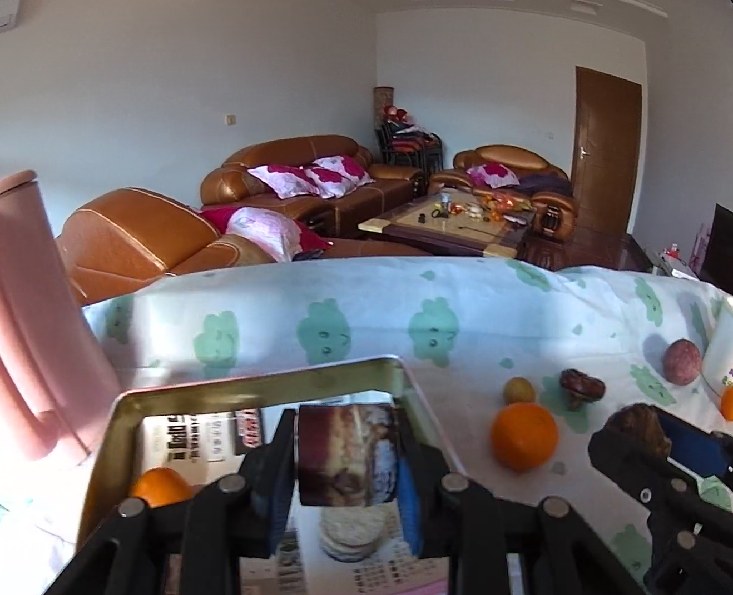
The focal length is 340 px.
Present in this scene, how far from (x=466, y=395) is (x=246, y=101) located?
302.6cm

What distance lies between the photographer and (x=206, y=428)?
0.687ft

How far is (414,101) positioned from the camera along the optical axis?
3962 millimetres

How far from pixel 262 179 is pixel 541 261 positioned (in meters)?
2.314

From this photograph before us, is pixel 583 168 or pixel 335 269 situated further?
pixel 583 168

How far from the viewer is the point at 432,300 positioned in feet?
0.963

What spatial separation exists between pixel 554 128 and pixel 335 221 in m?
3.160

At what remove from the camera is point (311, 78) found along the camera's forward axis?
9.886 feet

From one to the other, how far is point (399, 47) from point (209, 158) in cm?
314.0

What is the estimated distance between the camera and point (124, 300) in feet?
0.921

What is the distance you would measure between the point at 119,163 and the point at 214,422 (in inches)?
91.47

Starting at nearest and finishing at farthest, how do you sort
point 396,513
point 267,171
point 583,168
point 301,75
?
point 396,513
point 267,171
point 301,75
point 583,168

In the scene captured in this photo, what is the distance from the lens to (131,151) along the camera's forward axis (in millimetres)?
1728

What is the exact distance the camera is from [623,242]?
3.401m

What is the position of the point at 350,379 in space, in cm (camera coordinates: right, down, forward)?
(-1.1, 5.6, 22.9)

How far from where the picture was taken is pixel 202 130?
218.2cm

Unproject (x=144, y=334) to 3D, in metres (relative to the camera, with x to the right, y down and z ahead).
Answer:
(-0.214, 0.031, 0.277)

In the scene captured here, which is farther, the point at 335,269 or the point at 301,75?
the point at 301,75

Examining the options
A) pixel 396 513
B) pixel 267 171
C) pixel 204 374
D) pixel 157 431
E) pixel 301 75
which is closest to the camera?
pixel 396 513

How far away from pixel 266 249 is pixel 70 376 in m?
1.074

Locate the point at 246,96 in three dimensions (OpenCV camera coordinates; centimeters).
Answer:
(-98.5, -175.8, 242.8)

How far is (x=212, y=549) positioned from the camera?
4.8 cm
